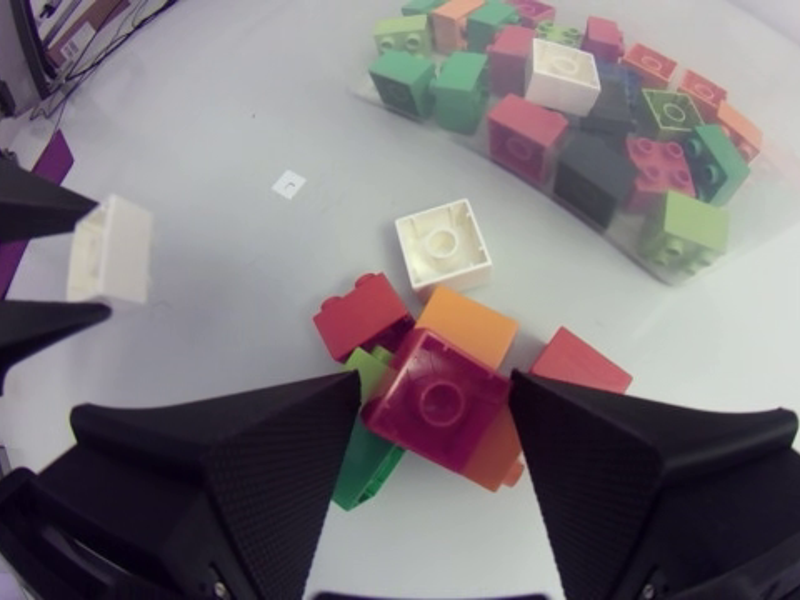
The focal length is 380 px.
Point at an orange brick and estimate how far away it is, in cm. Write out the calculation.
Pixel: (460, 319)
Endpoints: (425, 305), (509, 347)
Apparent size = sqrt((509 - 425)**2 + (347 - 305)**2) = 94 px
Physical size ~ 3.2 cm
Depth = focal length * physical size / apparent size = 380 * 3.2 / 94 = 12.9 cm
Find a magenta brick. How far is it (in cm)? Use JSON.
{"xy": [439, 402], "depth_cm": 10.3}
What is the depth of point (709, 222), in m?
0.102
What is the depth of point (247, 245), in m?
0.188
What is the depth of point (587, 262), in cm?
16.2
